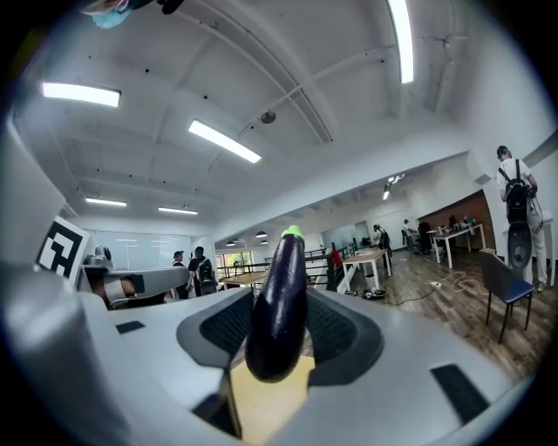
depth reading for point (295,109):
2.03 metres
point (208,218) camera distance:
5.42 metres
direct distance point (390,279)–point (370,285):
0.74 metres
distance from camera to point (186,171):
3.21 metres
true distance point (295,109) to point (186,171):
3.33 metres
